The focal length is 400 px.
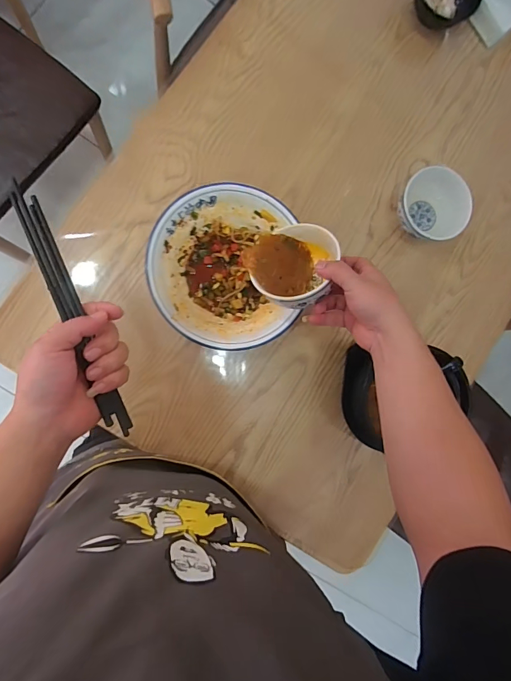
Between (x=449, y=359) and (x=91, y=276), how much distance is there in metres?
0.545

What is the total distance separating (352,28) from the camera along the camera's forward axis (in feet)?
2.136

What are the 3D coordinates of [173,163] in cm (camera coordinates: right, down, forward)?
(-12.7, -27.4, 61.3)

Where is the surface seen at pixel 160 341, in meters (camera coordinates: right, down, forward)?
(-0.148, 0.001, 0.618)

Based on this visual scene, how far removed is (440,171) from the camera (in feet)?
2.031

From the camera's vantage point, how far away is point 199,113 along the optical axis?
0.615 metres

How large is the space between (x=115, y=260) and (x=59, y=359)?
298 mm

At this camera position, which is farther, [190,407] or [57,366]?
[190,407]

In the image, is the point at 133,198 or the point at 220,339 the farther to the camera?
the point at 133,198

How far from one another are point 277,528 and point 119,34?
161.7cm

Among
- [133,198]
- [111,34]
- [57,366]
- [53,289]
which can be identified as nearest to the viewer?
[57,366]

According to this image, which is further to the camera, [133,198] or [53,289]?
[133,198]

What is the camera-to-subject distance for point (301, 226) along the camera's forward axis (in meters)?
0.512

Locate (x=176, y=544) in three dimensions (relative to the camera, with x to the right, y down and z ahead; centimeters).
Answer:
(-5.7, 14.7, 28.5)

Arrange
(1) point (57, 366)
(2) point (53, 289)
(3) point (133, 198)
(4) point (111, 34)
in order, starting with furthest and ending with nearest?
(4) point (111, 34) → (3) point (133, 198) → (2) point (53, 289) → (1) point (57, 366)

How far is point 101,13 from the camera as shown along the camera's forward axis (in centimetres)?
129.7

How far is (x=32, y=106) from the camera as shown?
0.839 meters

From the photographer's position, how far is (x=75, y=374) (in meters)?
0.363

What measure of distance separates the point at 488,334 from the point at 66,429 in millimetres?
666

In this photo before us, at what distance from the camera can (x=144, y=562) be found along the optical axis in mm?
262

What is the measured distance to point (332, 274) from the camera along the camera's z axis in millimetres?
451

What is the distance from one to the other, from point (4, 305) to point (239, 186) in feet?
1.256

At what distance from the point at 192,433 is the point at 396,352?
13.72 inches
